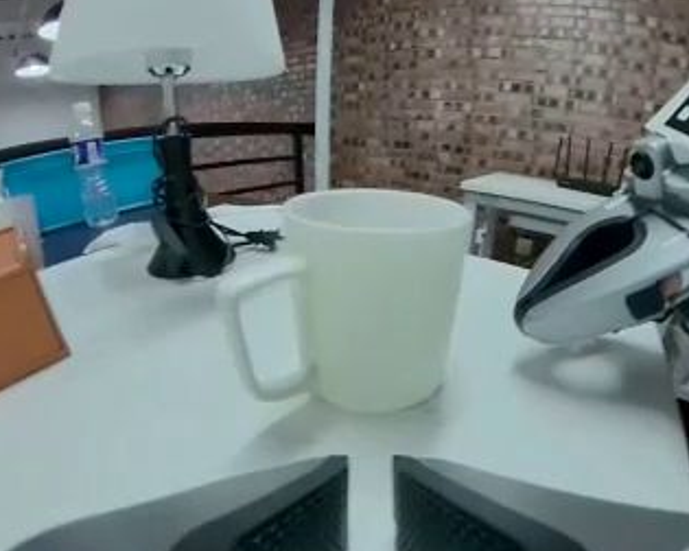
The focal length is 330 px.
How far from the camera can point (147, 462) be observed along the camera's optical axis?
0.426 ft

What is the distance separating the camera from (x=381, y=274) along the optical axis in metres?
0.123

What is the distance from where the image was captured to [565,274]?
0.578ft

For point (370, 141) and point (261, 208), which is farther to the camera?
point (370, 141)

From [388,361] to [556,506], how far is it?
0.303 ft

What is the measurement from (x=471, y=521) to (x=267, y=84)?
3.010 m

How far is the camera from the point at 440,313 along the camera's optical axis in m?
0.143

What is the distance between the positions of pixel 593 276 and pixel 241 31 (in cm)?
29.4

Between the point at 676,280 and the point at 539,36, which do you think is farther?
the point at 539,36

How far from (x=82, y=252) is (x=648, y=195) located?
24.27 inches

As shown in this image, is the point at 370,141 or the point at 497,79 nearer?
the point at 497,79

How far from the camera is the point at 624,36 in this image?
1075 millimetres

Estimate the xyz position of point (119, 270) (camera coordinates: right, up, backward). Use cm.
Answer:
(-25.6, 0.9, -34.3)

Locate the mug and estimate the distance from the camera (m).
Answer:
[372,294], 0.127 m

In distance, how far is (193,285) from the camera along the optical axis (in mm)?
304

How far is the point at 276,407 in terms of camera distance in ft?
0.544

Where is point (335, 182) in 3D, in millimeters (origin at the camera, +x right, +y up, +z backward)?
(-69, 687, -2406)

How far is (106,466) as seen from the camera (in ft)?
0.408
